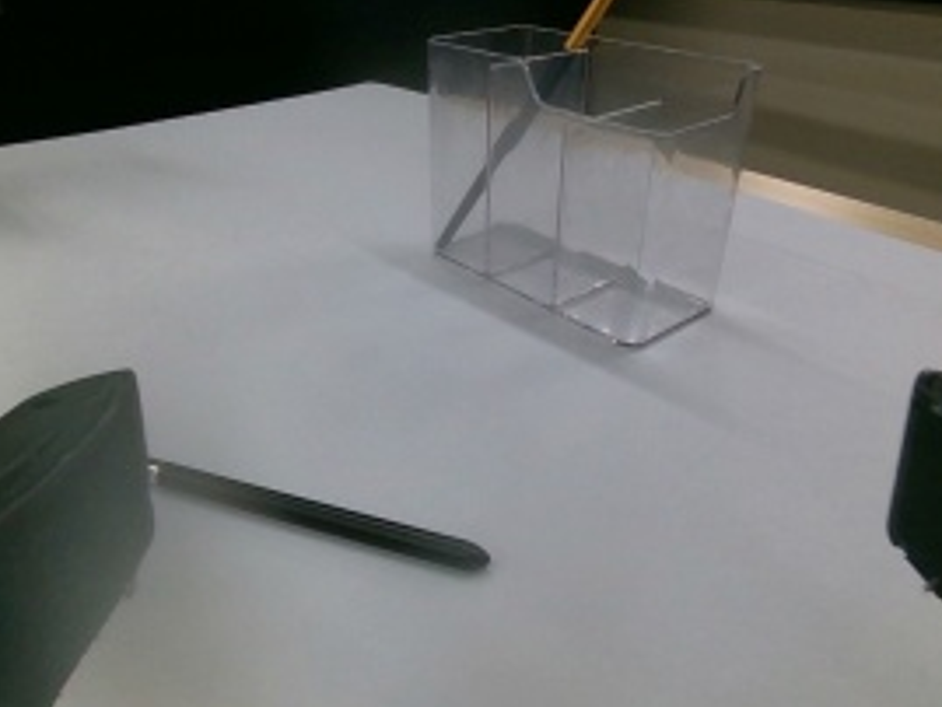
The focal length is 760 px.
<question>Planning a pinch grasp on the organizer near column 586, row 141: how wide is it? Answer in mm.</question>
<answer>about 134 millimeters</answer>
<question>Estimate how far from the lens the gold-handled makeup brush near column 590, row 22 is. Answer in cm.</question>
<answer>about 32.7 centimeters</answer>
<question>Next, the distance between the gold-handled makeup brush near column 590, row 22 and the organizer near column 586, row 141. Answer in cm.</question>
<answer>about 8.3 centimeters</answer>
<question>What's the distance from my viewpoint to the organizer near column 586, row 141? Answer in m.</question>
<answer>about 0.277 meters</answer>
